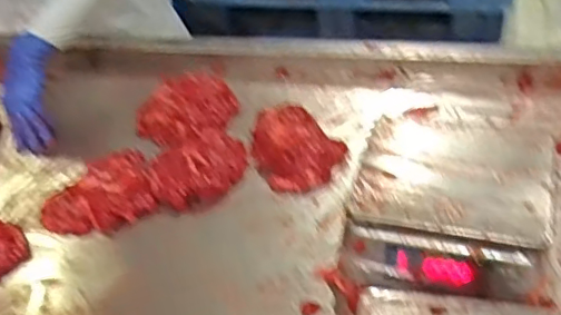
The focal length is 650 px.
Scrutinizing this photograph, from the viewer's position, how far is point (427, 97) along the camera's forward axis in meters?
1.056

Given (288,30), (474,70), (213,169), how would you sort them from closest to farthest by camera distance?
1. (213,169)
2. (474,70)
3. (288,30)

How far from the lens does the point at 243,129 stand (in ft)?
3.315

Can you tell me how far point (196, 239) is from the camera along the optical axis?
867 mm

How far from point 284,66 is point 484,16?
1.350 m

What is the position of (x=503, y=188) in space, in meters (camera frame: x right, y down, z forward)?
(0.254, 0.036, 0.735)

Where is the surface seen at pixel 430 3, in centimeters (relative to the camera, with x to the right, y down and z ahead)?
(51.1, -52.1, 224.6)

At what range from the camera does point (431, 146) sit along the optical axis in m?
0.815

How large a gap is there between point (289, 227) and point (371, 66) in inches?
13.61

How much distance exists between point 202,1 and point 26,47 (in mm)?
1462

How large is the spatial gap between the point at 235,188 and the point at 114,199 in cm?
17.0

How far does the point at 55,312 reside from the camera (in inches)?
31.66

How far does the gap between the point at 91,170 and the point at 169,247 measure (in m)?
0.185

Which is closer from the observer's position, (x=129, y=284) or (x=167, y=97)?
(x=129, y=284)

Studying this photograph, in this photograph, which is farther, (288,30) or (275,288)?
(288,30)

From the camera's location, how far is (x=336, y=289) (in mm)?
780

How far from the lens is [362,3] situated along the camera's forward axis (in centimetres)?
229.6

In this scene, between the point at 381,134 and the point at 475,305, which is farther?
the point at 381,134

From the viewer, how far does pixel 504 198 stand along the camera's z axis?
2.367ft

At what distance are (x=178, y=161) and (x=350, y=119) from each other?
26.9 cm

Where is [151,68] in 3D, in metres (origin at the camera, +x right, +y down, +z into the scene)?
(-0.221, -0.152, 1.133)

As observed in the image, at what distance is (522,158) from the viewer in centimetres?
76.9

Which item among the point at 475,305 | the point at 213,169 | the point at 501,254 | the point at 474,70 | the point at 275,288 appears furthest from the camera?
the point at 474,70
